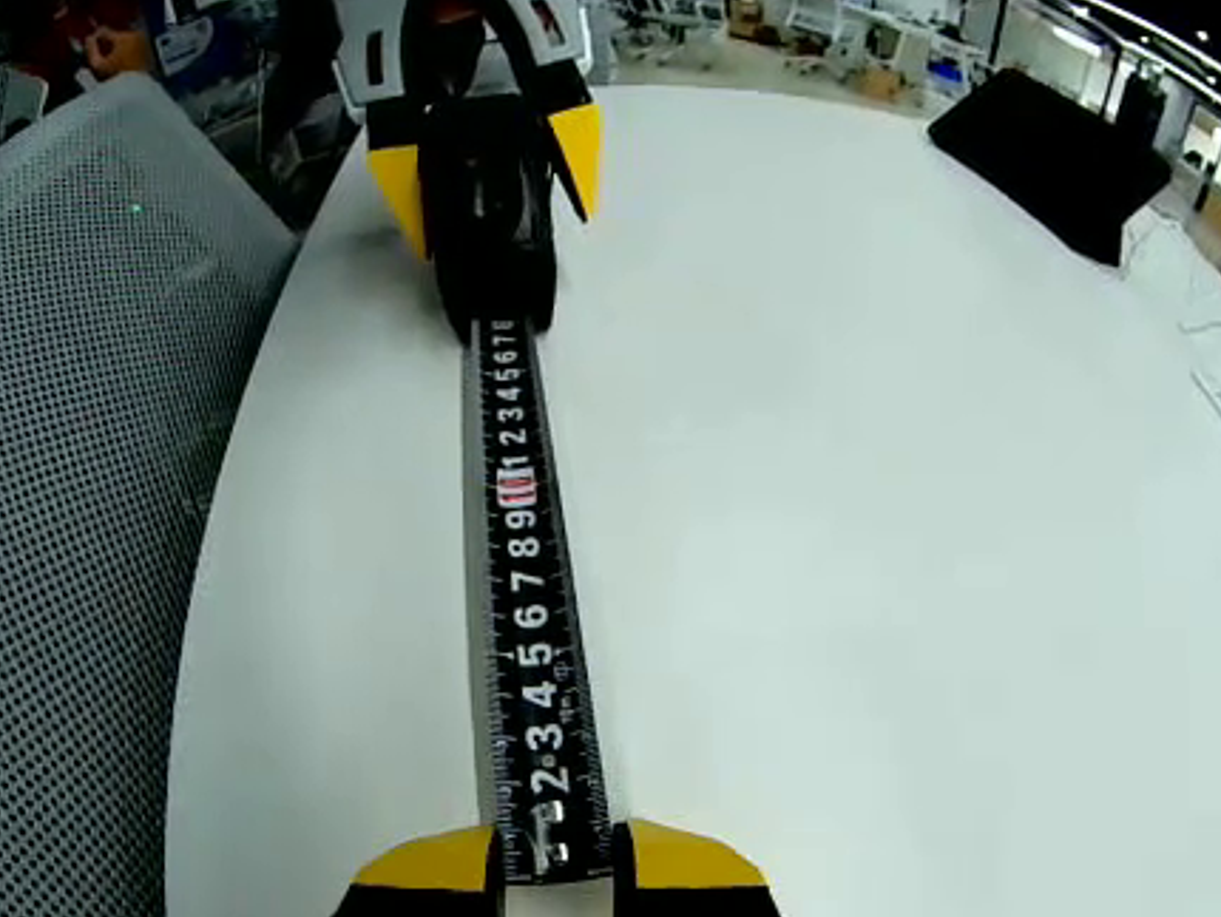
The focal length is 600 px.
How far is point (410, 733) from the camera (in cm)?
13.7
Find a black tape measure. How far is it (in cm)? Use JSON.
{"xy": [543, 739], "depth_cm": 12.7}
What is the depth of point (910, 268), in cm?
26.2
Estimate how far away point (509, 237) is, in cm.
19.3
